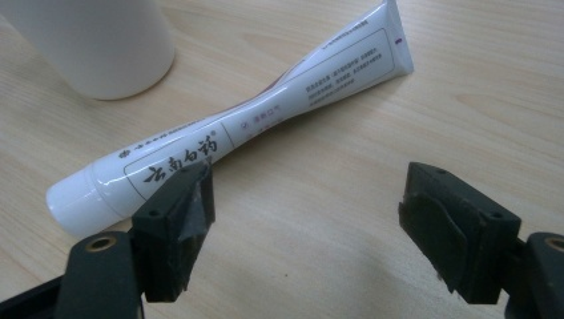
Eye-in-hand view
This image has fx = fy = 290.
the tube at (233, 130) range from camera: 5.1 inches.
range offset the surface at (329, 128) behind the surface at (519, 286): 3.9 inches.
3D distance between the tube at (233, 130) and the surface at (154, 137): 1.4 inches.
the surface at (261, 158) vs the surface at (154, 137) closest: The surface at (154, 137).
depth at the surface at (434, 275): 4.7 inches.
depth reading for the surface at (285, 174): 5.8 inches.
